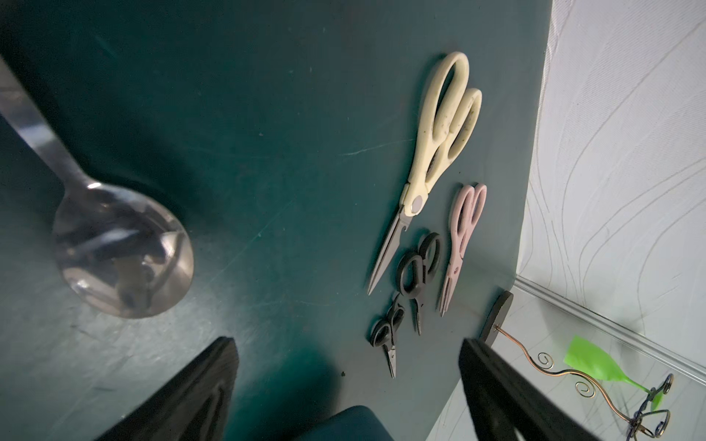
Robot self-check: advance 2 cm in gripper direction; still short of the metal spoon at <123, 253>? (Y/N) N.
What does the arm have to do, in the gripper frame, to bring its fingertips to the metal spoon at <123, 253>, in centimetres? left: 7.9 / up: 3.8 / forward: 0.9
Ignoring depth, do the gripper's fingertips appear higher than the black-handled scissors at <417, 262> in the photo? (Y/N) N.
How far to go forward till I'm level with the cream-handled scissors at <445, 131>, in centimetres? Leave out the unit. 14.4
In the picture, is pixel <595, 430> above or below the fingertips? Below.
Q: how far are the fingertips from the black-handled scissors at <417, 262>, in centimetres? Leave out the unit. 17.5
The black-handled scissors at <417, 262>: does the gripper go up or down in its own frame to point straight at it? down
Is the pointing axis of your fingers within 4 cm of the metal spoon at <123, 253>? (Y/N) N.
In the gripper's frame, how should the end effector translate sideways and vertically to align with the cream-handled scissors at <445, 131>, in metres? right: 0.077 / up: 0.055
